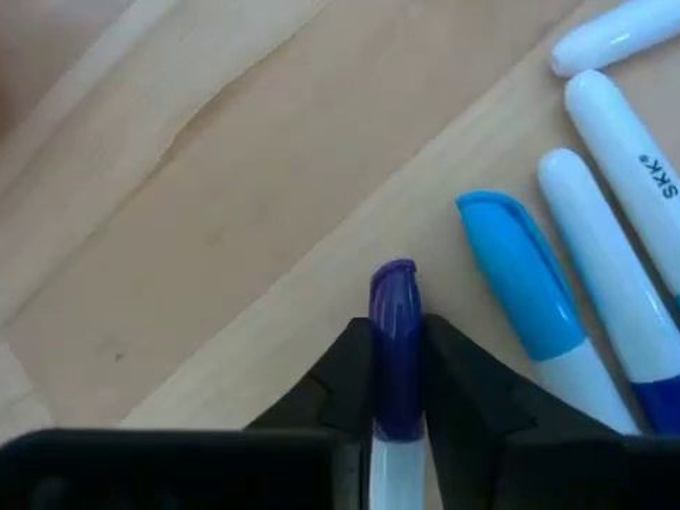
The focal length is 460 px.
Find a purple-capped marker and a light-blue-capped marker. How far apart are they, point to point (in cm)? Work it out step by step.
Purple-capped marker: at (400, 446), depth ≈ 9.4 cm
Light-blue-capped marker: at (513, 254), depth ≈ 9.0 cm
Gap in the image plane ≈ 4.5 cm
Depth gap = 9.4 − 9.0 = 0.4 cm
Straight-line distance = √(gap in the image plane² + depth gap²) = √(4.5² + 0.4²) = 4.5 cm
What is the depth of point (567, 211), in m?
0.090
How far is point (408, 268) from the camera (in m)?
0.099
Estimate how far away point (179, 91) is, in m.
0.118
